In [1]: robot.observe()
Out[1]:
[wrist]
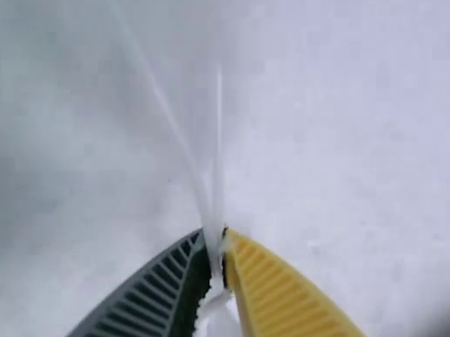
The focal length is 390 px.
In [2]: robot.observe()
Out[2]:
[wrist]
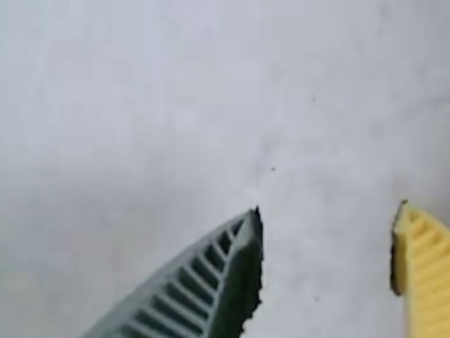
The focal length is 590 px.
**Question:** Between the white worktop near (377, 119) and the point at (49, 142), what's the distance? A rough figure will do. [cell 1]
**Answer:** 5 inches

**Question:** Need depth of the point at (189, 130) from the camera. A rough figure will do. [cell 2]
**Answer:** 9 inches

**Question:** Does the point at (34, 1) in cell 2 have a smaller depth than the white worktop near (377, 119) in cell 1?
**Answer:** no

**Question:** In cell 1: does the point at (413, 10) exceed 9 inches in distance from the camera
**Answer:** no

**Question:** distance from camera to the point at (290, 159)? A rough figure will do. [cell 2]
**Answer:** 9 inches

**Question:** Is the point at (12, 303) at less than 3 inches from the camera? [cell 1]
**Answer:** no

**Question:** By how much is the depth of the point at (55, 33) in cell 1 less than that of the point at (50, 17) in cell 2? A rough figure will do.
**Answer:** 5 inches

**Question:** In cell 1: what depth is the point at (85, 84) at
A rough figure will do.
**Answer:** 5 inches

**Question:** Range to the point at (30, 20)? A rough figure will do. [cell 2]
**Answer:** 10 inches

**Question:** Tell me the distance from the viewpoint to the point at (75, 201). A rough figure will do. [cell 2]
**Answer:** 9 inches

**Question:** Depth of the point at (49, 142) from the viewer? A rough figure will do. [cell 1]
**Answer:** 6 inches

